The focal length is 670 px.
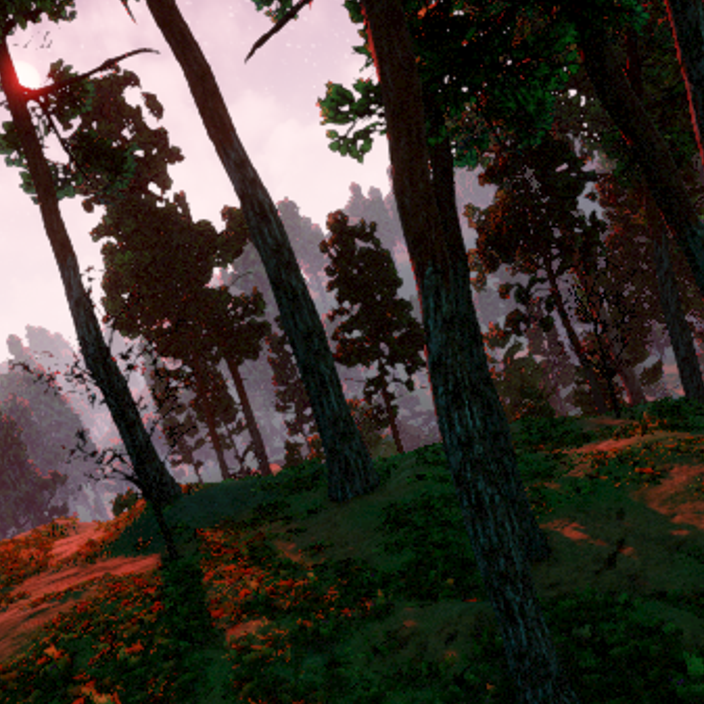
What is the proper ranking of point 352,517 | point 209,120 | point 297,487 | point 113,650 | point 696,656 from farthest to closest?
point 297,487, point 209,120, point 352,517, point 113,650, point 696,656

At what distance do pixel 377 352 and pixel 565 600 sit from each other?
36.4m

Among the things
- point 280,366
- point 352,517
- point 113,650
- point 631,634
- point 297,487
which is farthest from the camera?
point 280,366

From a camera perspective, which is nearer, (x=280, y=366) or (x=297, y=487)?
(x=297, y=487)

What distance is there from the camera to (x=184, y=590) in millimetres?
14822

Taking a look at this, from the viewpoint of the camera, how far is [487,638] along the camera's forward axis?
985 centimetres

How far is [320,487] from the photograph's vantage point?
20980 millimetres

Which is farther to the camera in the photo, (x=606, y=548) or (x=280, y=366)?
(x=280, y=366)

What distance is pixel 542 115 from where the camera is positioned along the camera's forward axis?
15072 mm

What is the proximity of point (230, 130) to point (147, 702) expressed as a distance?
14.2 meters

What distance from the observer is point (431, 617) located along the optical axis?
11.3 meters

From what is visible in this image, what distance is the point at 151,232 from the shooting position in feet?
194

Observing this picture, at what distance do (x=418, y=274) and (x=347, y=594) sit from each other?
7.79m

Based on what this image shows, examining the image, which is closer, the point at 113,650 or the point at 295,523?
the point at 113,650

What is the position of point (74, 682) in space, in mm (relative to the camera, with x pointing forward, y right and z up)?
(12117, -5008, -6024)

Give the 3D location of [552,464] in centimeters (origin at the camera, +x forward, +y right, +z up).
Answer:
(1836, 569, -322)

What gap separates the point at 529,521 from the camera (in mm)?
13341

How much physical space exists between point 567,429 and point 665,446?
23.0 feet

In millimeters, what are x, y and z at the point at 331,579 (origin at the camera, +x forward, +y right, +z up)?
(14185, -415, -4940)

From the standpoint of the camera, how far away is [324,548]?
1618 centimetres

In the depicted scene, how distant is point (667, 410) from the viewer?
23.6m

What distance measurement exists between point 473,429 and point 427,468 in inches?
477

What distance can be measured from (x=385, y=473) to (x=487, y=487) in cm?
1278
